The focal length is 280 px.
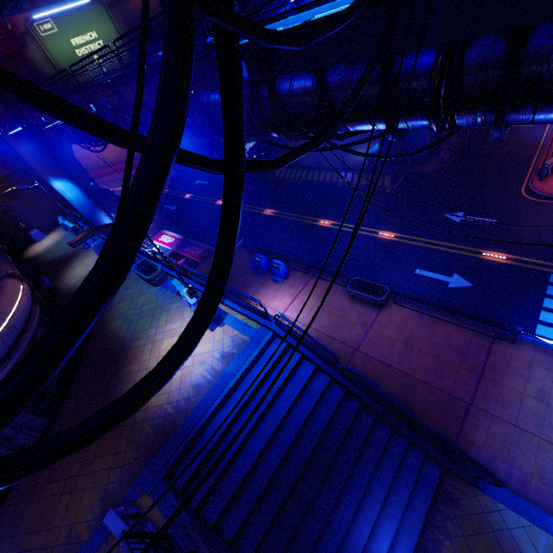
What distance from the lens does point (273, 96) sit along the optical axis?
7.23m

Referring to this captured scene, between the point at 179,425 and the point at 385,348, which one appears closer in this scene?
the point at 179,425

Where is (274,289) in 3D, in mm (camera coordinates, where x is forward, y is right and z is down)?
(18891, -148, 856)

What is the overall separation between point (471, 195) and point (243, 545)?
23157 millimetres

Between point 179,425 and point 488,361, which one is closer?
point 179,425

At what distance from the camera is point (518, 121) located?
5020 mm

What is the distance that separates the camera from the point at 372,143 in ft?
94.5

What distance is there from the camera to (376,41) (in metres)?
4.98

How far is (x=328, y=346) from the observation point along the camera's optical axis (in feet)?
48.5

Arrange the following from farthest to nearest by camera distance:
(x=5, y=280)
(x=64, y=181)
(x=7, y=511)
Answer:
(x=64, y=181)
(x=5, y=280)
(x=7, y=511)

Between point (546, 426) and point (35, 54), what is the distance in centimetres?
4309

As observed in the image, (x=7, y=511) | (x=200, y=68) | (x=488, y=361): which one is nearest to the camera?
(x=200, y=68)

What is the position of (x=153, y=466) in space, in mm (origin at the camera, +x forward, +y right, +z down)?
(8961, -3990, 6147)

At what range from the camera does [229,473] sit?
923cm

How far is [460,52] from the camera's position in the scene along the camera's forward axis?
478 centimetres

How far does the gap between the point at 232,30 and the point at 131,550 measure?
26.9ft

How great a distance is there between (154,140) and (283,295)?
16.7 meters

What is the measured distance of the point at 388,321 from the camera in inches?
579

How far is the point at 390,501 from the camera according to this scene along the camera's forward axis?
31.2 feet

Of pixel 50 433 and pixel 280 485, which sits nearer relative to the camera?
pixel 280 485

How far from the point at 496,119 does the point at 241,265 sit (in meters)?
18.1

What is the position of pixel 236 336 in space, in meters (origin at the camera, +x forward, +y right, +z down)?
(11.62, -1.69, 2.52)

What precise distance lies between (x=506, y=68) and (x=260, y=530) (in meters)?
12.6
